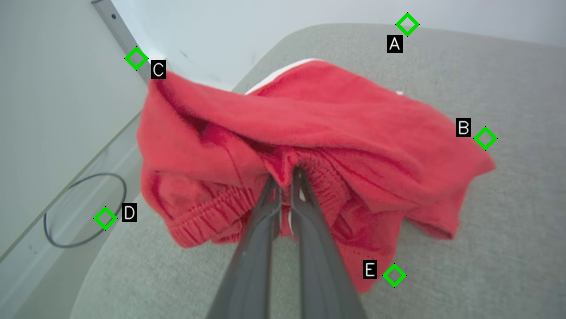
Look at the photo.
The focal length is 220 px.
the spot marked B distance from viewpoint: 15.6 centimetres
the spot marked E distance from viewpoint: 11.8 centimetres
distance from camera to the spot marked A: 39.0 centimetres
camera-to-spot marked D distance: 58.2 centimetres
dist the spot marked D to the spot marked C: 46.4 centimetres
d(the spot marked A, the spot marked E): 46.2 centimetres
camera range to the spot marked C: 60.3 centimetres
